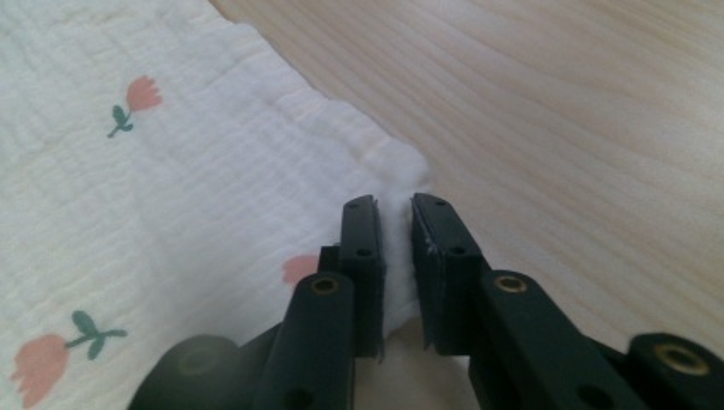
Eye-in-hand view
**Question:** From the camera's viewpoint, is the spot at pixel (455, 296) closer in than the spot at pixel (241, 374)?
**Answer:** no

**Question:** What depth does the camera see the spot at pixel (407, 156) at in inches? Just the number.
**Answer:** 4.4

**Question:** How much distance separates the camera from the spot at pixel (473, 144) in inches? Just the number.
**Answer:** 4.9

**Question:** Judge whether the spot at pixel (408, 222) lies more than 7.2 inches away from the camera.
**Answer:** no

